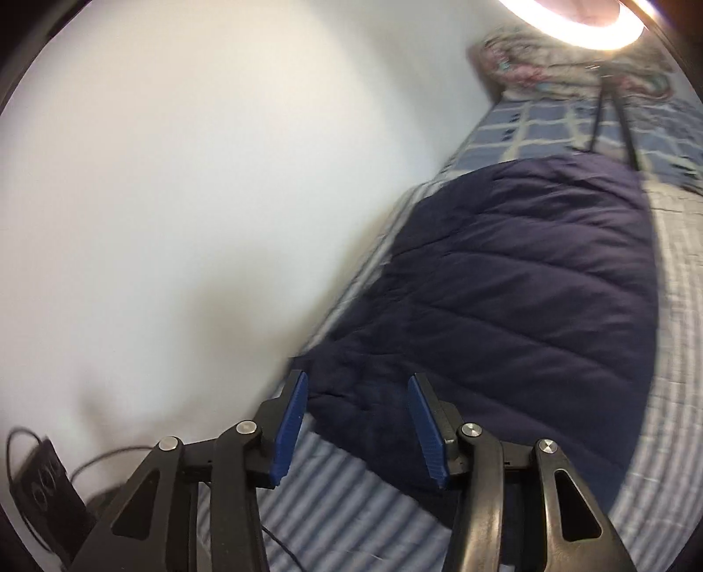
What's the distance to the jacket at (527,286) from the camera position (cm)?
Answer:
16.8 cm
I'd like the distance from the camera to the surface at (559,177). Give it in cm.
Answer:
19.9 cm
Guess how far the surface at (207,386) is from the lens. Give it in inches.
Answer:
13.3 in
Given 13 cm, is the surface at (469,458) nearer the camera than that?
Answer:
yes
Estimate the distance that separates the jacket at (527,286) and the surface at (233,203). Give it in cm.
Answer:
34.1 cm
